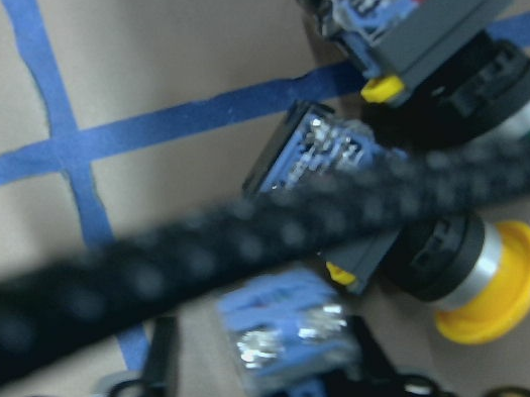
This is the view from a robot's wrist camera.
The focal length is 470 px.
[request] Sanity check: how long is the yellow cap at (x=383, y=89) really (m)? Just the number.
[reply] 0.011
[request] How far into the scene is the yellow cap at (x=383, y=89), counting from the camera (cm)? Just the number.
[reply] 12.2
